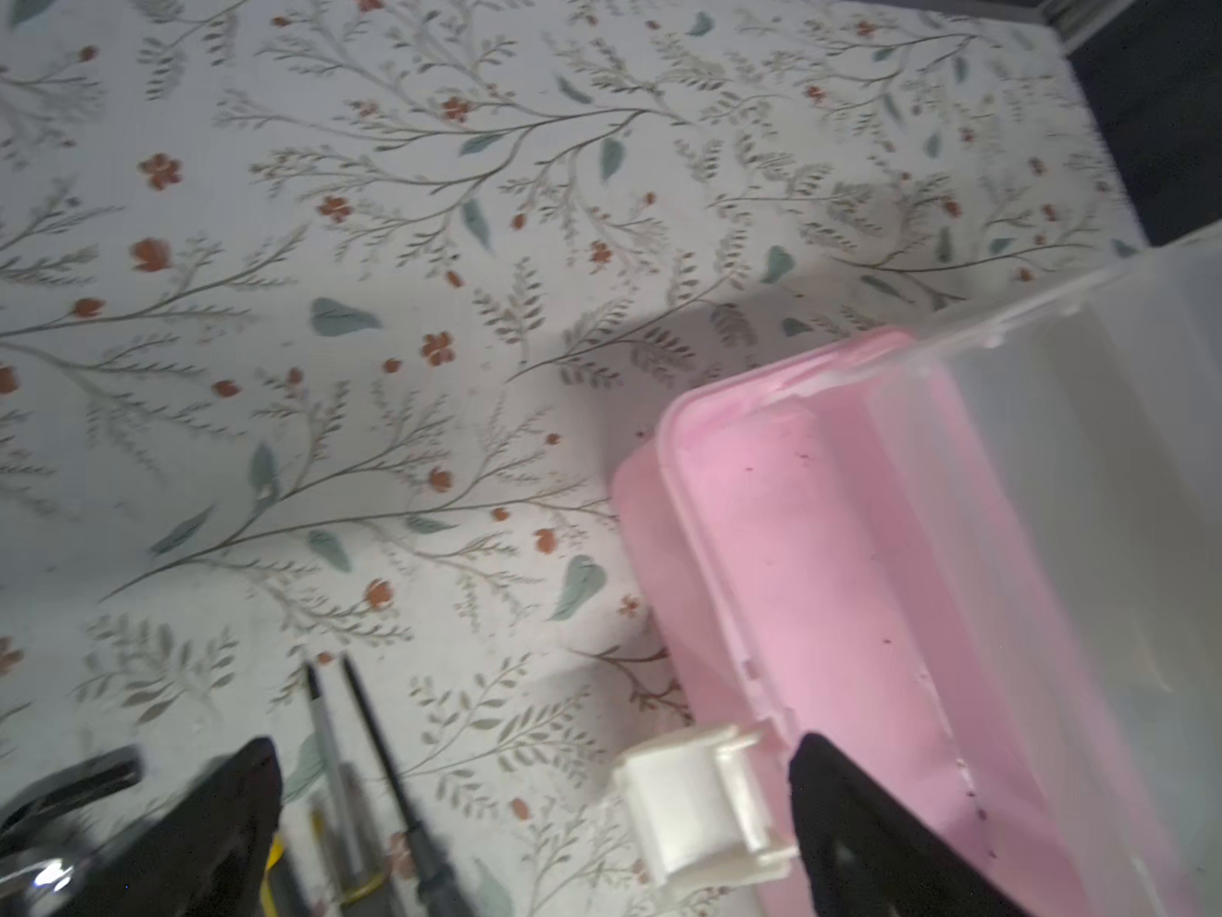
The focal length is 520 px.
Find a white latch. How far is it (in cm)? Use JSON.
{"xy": [691, 799], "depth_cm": 19.5}
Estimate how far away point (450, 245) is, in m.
0.267
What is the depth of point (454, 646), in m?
0.225
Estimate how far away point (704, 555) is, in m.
0.187
